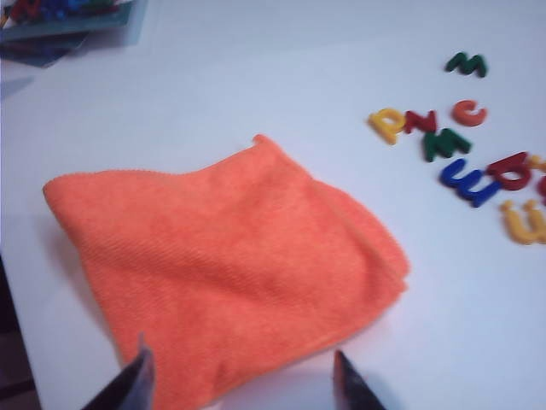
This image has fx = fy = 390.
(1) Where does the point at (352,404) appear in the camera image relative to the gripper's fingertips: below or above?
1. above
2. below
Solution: 2. below
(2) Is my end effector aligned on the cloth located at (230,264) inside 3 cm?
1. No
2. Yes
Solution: 1. No
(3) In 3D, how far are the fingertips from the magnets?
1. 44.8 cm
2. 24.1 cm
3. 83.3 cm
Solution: 2. 24.1 cm
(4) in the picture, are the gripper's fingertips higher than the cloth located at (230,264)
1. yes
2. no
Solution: 2. no
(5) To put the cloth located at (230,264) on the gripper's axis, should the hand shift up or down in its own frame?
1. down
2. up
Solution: 1. down
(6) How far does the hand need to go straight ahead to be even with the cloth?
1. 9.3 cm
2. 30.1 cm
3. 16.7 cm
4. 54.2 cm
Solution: 1. 9.3 cm
